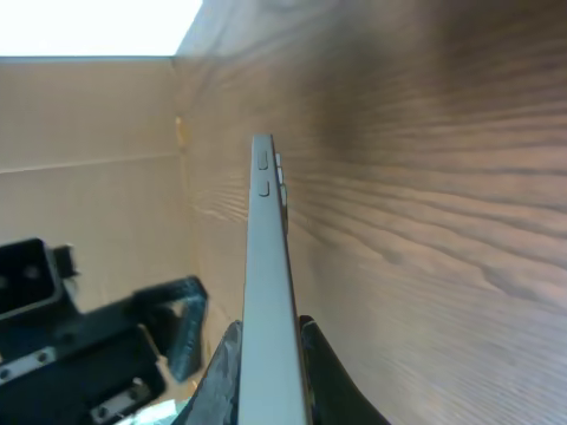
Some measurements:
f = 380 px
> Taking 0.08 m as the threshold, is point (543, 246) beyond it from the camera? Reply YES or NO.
YES
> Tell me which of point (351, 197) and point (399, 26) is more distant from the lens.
point (351, 197)
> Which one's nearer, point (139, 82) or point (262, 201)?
point (262, 201)
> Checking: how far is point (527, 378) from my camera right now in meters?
0.198 m
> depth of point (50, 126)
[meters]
0.746 m
